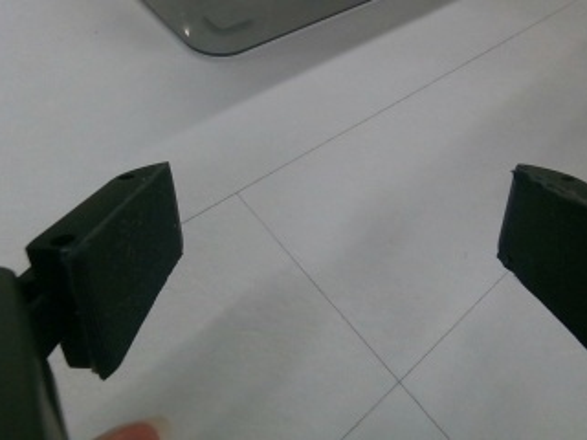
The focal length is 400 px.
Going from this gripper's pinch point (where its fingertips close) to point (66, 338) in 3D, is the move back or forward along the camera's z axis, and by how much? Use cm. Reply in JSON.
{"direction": "back", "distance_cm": 3.7}

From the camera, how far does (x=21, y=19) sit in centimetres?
20.9

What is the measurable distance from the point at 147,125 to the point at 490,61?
19.3 centimetres

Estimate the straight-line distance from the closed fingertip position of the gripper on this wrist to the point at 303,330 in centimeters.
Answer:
5.1

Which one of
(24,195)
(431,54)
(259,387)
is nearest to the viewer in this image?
(259,387)

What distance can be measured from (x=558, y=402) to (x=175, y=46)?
8.92 inches

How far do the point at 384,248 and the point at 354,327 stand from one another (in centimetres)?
3.4

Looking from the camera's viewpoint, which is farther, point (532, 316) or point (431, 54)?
point (431, 54)

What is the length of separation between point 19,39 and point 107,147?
0.09 m

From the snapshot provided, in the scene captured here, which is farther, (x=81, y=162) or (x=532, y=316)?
(x=81, y=162)

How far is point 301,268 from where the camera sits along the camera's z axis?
0.15 m

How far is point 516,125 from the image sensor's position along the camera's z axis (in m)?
0.20

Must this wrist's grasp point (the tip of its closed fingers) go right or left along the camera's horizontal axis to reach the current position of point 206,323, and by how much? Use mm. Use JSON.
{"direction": "left", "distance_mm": 39}

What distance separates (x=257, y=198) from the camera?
16.2 cm

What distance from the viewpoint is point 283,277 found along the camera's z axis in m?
0.14

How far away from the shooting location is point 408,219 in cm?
16.3

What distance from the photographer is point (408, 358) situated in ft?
0.43

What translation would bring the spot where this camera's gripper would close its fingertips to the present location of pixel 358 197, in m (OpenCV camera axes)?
(0.017, -0.005, 0.060)

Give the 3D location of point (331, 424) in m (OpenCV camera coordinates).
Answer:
(0.012, 0.062, 0.121)

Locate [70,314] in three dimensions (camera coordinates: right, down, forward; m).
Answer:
(-0.037, 0.016, 0.067)

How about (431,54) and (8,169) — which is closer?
(8,169)

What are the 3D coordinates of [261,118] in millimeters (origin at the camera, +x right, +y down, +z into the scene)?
(-15, -47, 186)

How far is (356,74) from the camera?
208mm

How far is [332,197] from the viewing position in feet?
0.54

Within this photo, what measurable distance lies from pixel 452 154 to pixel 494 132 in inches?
1.21

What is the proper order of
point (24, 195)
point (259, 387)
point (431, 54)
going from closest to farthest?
point (259, 387)
point (24, 195)
point (431, 54)

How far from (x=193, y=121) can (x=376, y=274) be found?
0.10 meters
